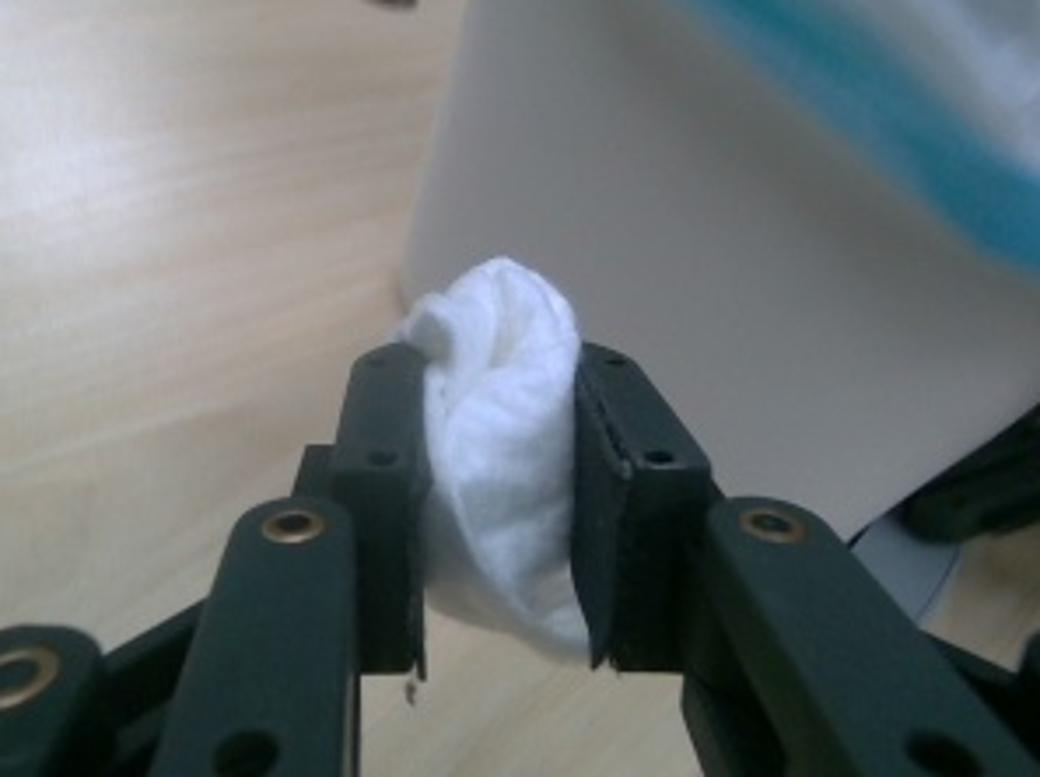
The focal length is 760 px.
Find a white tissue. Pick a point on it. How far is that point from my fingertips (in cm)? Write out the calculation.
Where the fingertips would meet: at (481, 408), depth ≈ 11.4 cm
White tissue: at (491, 330), depth ≈ 10.5 cm
Forward = object depth − fingertip depth = 10.5 − 11.4 = -0.9 cm
Right of the fingertips ≈ 0.1 cm
Down from the fingertips ≈ -1.1 cm
Total distance = √(forward² + right² + down²) = √((-0.9)² + 0.1² + (-1.1)²) = 1.4 cm
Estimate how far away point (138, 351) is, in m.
0.24
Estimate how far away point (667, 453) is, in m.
0.08
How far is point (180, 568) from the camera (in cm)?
19.1
